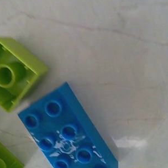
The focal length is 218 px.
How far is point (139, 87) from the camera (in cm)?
12.6
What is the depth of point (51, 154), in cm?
13.2
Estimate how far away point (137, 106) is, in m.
0.129
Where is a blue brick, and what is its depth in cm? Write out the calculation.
Position in the image: (68, 145)
Endpoints: (47, 159), (96, 127)
Size in the image = sqrt((96 - 47)^2 + (159 - 127)^2) = 59 px
Actual size ≈ 3.5 cm
Distance = focal length * actual size / size in the image = 218 * 3.5 / 59 = 12.9 cm
